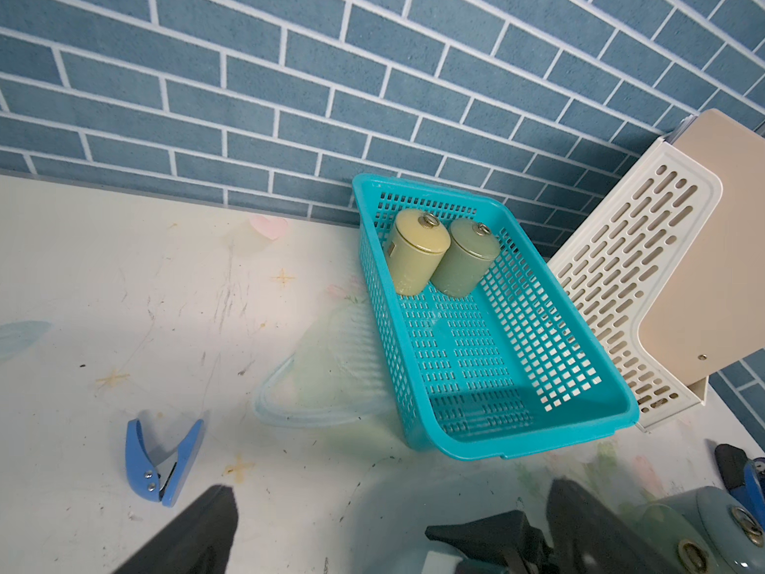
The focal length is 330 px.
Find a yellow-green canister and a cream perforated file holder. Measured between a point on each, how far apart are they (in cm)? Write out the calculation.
Yellow-green canister: pixel (472, 253), depth ≈ 45.4 cm
Cream perforated file holder: pixel (613, 265), depth ≈ 43.7 cm
Offset across the image ≈ 18.5 cm
Depth offset = 45.4 - 43.7 = 1.7 cm
Straight-line distance = sqrt(offset across the image^2 + depth offset^2) = sqrt(18.5^2 + 1.7^2) = 18.6 cm
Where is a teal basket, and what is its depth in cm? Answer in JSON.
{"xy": [508, 382], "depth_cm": 44.6}
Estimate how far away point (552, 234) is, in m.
0.702
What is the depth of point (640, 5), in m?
0.413
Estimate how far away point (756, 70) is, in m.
0.506
